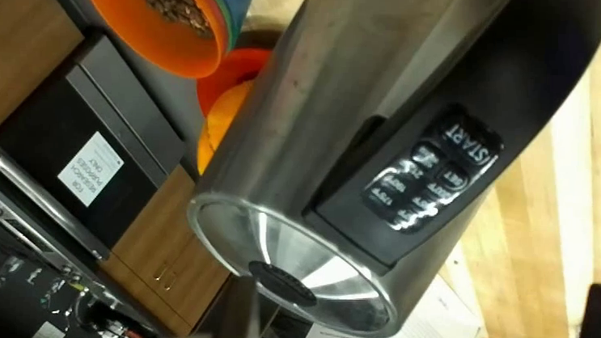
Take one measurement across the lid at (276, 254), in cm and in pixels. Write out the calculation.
True span: about 10.7 cm
Endpoints: (195, 200), (384, 326)
Span in the image = sqrt((384 - 195)^2 + (326 - 200)^2) = 227 px
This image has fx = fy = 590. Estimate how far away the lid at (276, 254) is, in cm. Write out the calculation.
Depth = focal length * true span / span in the image = 590 * 10.7 / 227 = 27.8 cm
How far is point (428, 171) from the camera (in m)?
0.207
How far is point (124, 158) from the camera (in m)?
3.335
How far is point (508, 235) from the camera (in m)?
0.572
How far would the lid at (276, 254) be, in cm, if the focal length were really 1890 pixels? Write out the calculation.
Depth = focal length * true span / span in the image = 1890 * 10.7 / 227 = 89.1 cm
